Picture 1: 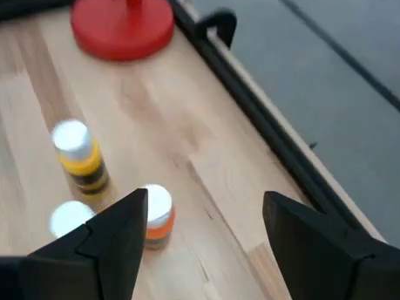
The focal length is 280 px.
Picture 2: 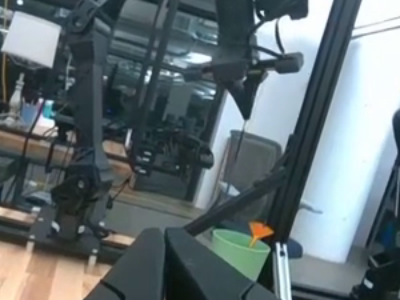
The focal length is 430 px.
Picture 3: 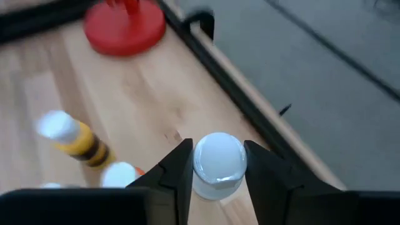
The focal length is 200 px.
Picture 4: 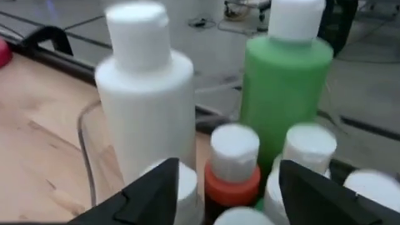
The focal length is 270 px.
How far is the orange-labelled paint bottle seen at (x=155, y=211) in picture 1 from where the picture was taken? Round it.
0.19 meters

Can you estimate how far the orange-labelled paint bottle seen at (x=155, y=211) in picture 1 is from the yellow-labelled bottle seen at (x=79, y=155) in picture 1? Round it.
0.08 meters

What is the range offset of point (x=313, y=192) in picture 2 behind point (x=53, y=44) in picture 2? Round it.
2.03 meters

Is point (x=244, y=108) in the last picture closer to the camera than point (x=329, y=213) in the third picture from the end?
yep

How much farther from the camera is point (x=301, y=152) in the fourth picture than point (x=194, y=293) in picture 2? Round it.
0.06 meters

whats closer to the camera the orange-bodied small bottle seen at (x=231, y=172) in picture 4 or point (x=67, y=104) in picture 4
the orange-bodied small bottle seen at (x=231, y=172) in picture 4

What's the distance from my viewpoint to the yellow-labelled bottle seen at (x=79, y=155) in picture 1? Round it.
0.22 meters

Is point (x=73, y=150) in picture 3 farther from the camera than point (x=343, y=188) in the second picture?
nope

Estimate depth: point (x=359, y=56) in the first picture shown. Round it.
1.85 meters

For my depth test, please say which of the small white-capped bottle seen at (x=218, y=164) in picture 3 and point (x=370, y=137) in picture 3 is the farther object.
point (x=370, y=137) in picture 3

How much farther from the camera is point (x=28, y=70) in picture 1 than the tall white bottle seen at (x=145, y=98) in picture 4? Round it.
0.24 meters

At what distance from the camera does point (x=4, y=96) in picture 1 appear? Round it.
0.34 meters

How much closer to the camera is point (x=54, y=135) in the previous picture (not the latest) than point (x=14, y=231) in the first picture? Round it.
0.08 meters

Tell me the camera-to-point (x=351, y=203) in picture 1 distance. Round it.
0.31 meters

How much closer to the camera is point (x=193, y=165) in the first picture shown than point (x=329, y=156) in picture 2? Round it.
3.73 meters

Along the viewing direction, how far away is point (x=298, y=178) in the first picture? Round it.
0.33 meters

